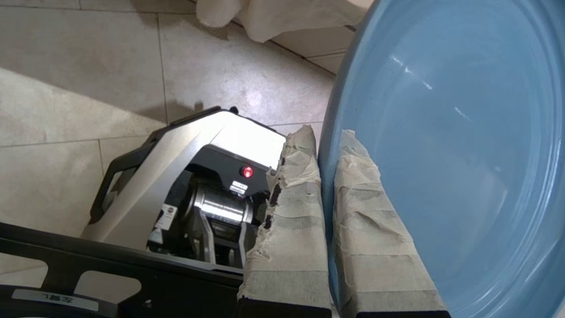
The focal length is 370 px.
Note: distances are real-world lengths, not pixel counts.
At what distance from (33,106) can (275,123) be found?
0.641 metres

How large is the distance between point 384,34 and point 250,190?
2.559 feet

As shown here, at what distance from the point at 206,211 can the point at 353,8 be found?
56.6 centimetres

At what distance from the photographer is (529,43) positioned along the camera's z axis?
17.8cm

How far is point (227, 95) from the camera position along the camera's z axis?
3.569 feet

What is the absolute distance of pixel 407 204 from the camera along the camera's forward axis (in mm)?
172

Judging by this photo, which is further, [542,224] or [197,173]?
[197,173]

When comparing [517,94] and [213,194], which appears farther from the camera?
[213,194]

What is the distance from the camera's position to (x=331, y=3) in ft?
2.227

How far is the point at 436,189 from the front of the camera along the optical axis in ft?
0.582

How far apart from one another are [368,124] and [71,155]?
99.0 cm

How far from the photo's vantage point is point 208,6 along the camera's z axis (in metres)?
0.692

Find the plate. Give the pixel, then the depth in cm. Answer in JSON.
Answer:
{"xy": [473, 142], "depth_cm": 18.1}

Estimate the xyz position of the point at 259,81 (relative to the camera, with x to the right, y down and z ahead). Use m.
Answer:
(-0.070, -0.235, 1.116)

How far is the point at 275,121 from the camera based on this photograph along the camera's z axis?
1163mm

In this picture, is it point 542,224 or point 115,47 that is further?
point 115,47

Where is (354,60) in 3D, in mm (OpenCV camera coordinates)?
(24, -32, 121)

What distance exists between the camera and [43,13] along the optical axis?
0.876 m
